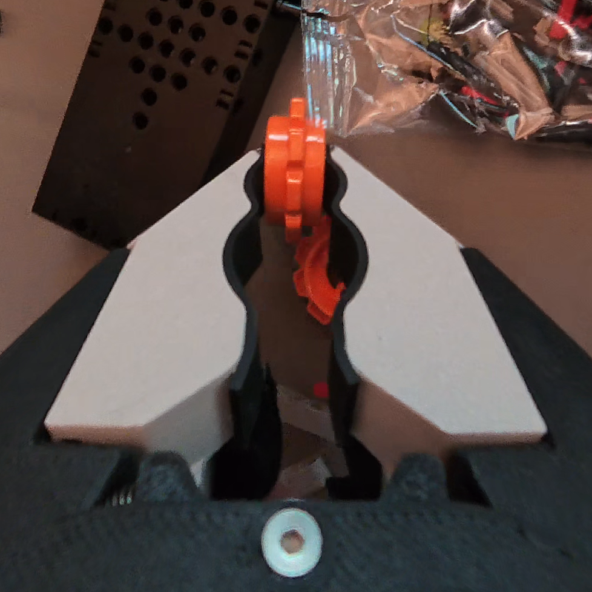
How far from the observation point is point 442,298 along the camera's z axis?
0.085m

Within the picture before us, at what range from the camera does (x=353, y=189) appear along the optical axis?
0.109 meters

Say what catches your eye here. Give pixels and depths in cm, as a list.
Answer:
- black perforated block [174,63]: 14.2 cm

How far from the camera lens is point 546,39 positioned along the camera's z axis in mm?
128

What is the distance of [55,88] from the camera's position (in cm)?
18.1

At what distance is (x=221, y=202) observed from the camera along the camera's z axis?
0.105m

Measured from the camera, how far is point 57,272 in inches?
7.74

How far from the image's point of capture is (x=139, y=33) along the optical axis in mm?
143
